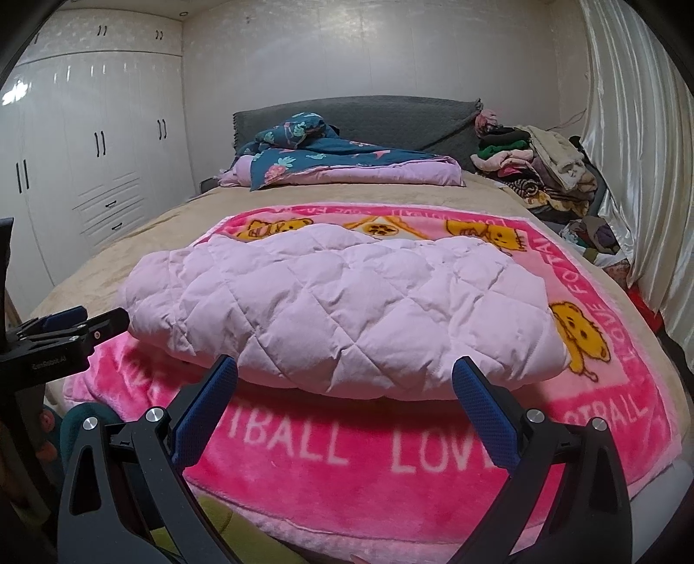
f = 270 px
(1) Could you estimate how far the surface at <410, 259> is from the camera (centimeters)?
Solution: 31.0 cm
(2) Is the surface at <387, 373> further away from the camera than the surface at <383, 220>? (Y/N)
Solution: N
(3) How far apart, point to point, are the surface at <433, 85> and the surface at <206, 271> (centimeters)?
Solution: 237.8 cm
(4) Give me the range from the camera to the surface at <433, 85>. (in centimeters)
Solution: 171.4 cm
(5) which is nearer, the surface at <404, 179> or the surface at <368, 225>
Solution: the surface at <368, 225>
